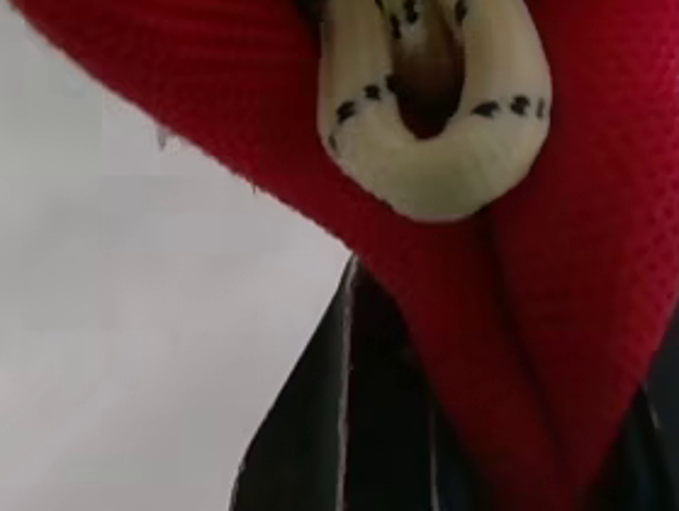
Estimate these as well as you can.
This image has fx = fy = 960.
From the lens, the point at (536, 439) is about 64 mm away.
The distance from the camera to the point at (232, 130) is 61 mm.
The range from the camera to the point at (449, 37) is 60 mm.
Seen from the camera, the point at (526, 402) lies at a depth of 63 mm.
